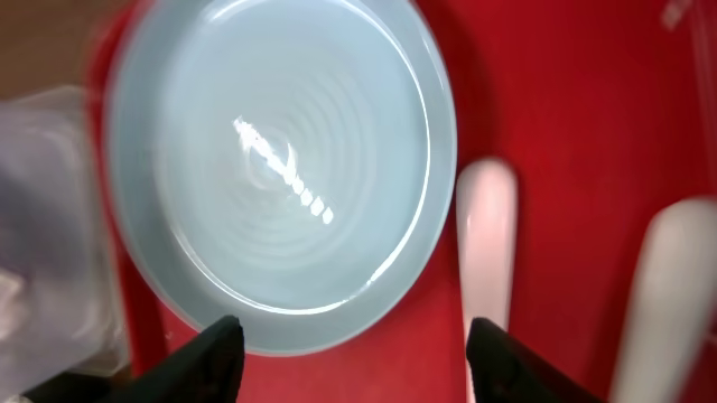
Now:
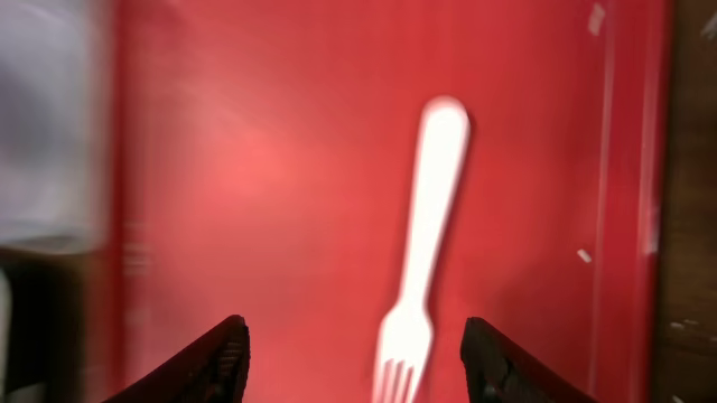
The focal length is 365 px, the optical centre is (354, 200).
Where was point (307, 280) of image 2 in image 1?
[346, 386]
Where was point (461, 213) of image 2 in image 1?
[524, 291]
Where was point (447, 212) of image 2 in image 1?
[505, 294]
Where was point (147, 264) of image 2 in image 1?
hidden
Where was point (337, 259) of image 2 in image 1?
[377, 359]
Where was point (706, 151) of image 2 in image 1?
out of view
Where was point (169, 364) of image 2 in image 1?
on the gripper
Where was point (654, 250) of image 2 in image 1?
out of view
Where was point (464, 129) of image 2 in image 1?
[507, 182]
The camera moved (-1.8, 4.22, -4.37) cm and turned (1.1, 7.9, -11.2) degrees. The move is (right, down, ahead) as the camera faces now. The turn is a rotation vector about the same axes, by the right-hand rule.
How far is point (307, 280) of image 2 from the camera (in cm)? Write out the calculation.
Match in image 1: (346, 386)
Lens distortion: small
With the camera's turn undone = (346, 386) rotated by (-1.1, -7.9, 11.2) degrees = (257, 388)
Disparity in y = 388 − 280 = 108 px
Pixels from centre = 388 − 200 = 188 px
Depth = (focal length × move down − pixels from centre × move ahead) ÷ disparity = (365 × 4.22 − 188 × (-4.37)) ÷ 108 = (1540.3 − (-821.56)) ÷ 108 = 2361.86 ÷ 108 = 21.9 cm
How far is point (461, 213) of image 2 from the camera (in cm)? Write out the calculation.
Match in image 1: (524, 291)
Lens distortion: small
With the camera's turn undone = (524, 291) rotated by (-1.1, -7.9, 11.2) degrees = (447, 319)
Disparity in y = 319 − 213 = 106 px
Pixels from centre = 319 − 200 = 119 px
Depth = (focal length × move down − pixels from centre × move ahead) ÷ disparity = (365 × 4.22 − 119 × (-4.37)) ÷ 106 = (1540.3 − (-520.03)) ÷ 106 = 2060.33 ÷ 106 = 19.4 cm
